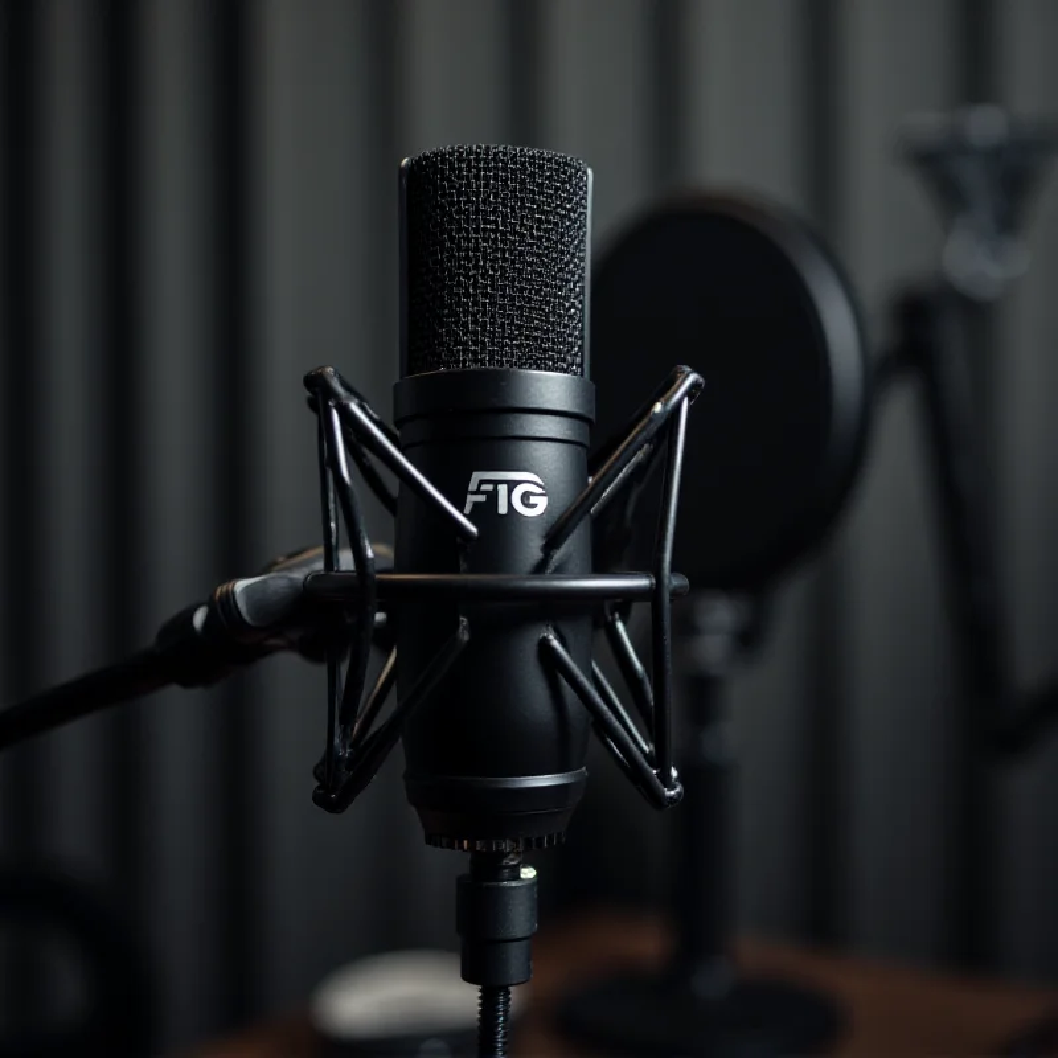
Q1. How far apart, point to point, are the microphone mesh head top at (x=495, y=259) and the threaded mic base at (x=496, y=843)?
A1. roughly 14.6 cm

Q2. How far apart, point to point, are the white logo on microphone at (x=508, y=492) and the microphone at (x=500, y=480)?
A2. roughly 0.4 cm

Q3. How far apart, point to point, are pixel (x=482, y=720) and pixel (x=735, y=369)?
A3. roughly 18.3 cm

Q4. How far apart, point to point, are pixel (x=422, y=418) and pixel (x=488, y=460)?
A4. roughly 2.2 cm

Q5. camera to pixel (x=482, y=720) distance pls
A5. roughly 47.0 cm

